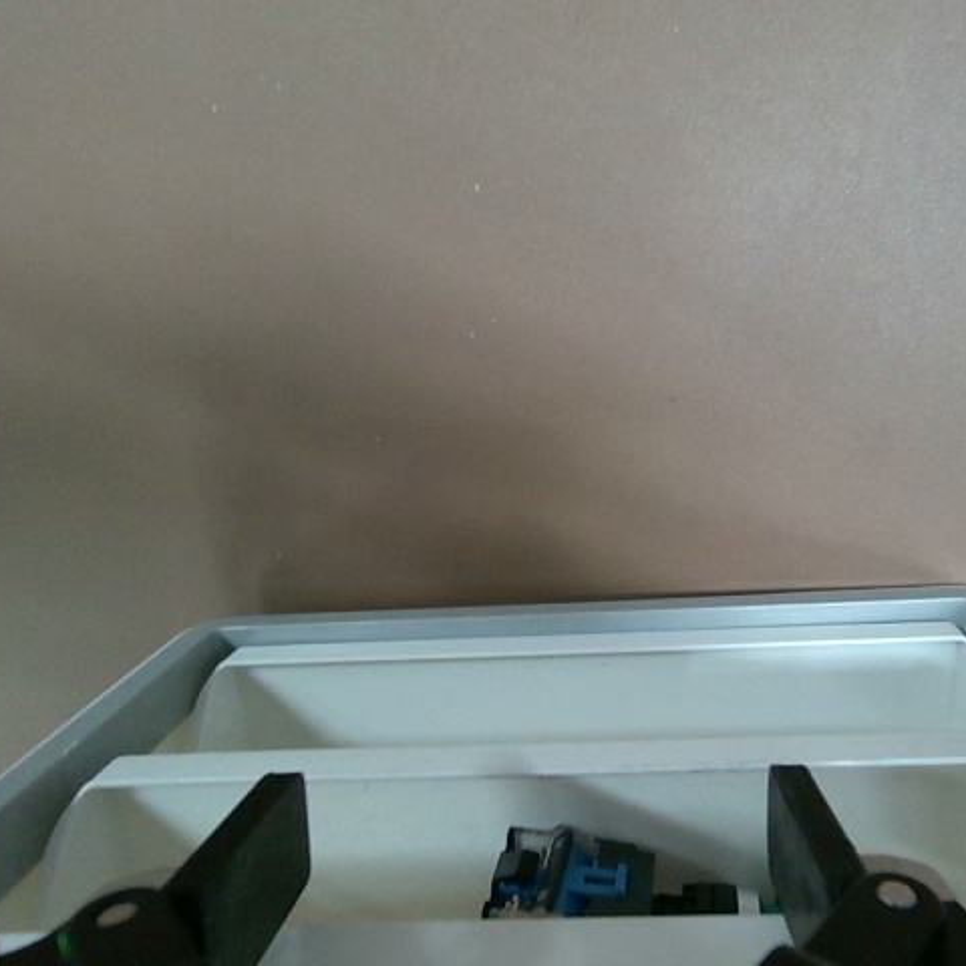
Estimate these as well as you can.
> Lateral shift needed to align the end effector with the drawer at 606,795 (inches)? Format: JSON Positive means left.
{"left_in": -0.6}
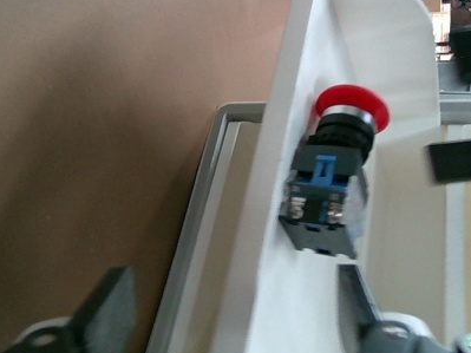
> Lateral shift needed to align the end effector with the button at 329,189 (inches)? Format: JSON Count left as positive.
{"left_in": -1.5}
